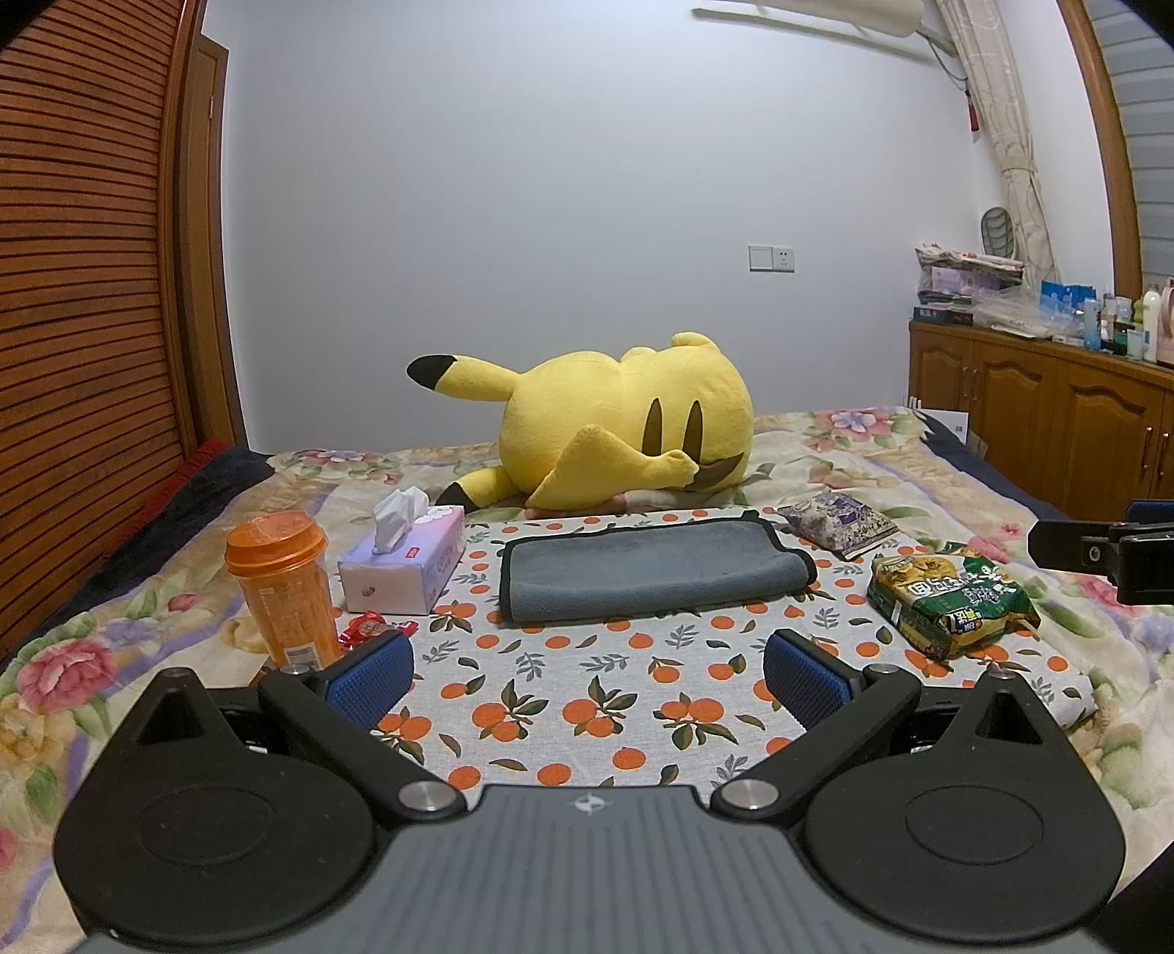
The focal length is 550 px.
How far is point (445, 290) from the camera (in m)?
1.69
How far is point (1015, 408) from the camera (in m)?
1.26
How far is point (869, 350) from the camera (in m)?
1.82
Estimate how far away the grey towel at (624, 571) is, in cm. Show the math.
Actual size ≈ 29.6 cm
Edges: (501, 587), (799, 550)
Size in pixels = sqrt((799 - 501)^2 + (587 - 550)^2) = 300 px
Distance from the camera = focal length * actual size / size in pixels = 550 * 29.6 / 300 = 54.3 cm
